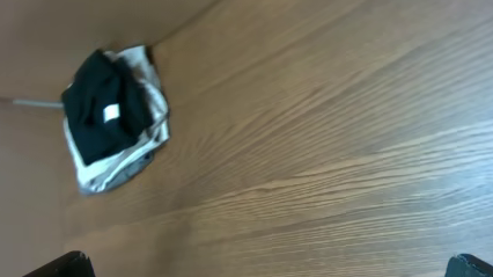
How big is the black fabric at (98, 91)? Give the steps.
Physical span ≈ 19.3 cm
Opposite edges: (85, 60), (122, 149)
Span in the image = √((122 − 85)² + (149 − 60)²) = 96 px
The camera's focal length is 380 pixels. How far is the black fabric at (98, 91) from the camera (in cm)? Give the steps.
Depth = focal length × physical span ÷ span in the image = 380 × 19.3 ÷ 96 = 76.4 cm
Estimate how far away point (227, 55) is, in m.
0.71
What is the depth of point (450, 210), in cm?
45.2
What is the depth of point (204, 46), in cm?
75.5
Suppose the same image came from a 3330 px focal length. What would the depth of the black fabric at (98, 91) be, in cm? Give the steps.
Depth = focal length × physical span ÷ span in the image = 3330 × 19.3 ÷ 96 = 669.5 cm
